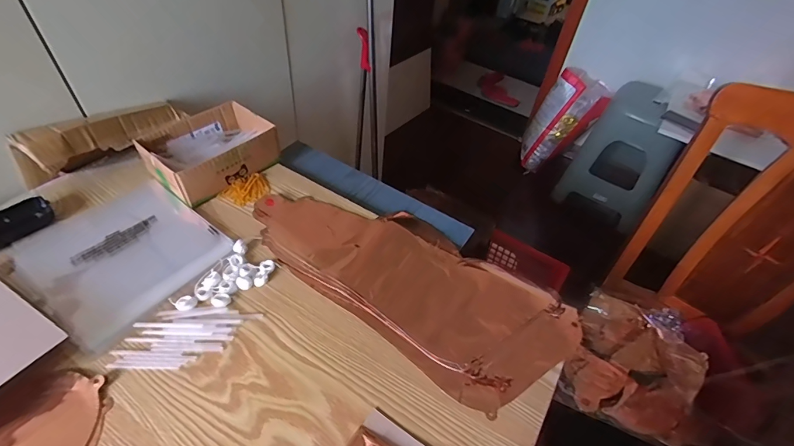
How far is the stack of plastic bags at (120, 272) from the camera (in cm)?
54.8
